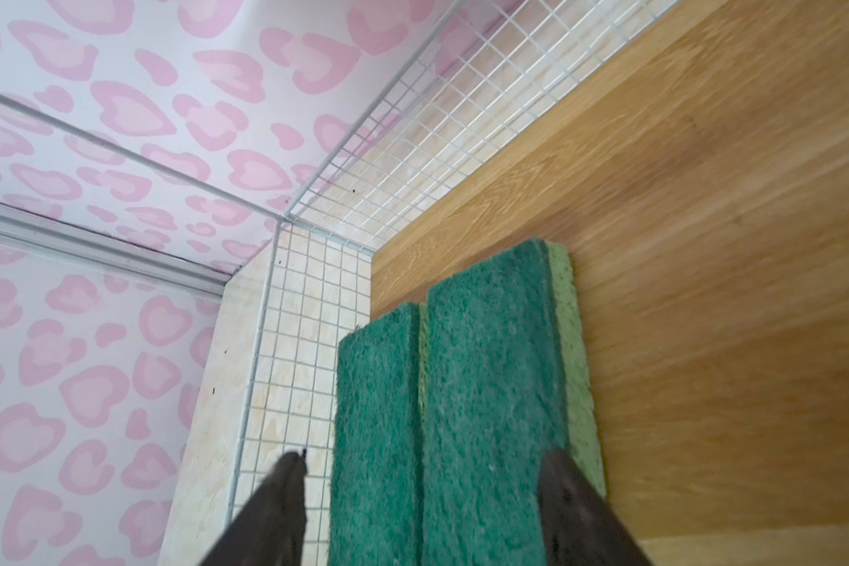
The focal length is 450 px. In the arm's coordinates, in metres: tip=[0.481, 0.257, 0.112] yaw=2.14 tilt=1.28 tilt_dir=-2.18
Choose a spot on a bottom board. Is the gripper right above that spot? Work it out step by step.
Bottom board: at (820, 236)
Spot straight below the gripper: (634, 501)
Offset right in the image ≈ 0.072 m
Offset up in the image ≈ 0.054 m
Image right, in the arm's axes = (cos(yaw), sin(yaw)) = (cos(2.14), sin(2.14)) = (-0.539, 0.842)
Image up, in the arm's axes = (-sin(yaw), cos(yaw)) = (-0.842, -0.539)
Move = offset right × image right + offset up × image up = 0.072 × (-0.539, 0.842) + 0.054 × (-0.842, -0.539) = (-0.084, 0.032) m
Target = tip + move = (0.481, 0.257) + (-0.084, 0.032) = (0.397, 0.289) m
Length of the move = √((-0.084)² + 0.032²) = 0.090 m
Lined up (within 0.02 m)? 0.090 ≥ 0.02, so no
